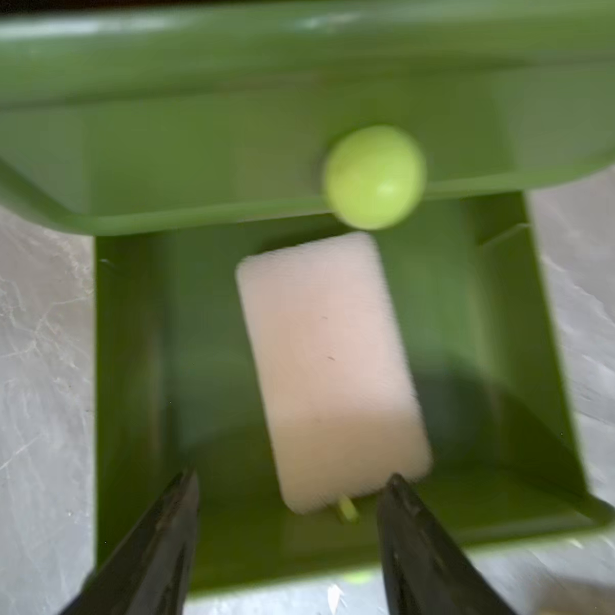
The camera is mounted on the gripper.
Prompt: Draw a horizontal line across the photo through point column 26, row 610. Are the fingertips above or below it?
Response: above

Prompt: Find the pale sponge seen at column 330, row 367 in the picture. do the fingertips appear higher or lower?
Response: lower

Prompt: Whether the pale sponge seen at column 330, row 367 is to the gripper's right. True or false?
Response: true

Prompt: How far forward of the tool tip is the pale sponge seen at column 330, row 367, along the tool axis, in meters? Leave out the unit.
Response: 0.069

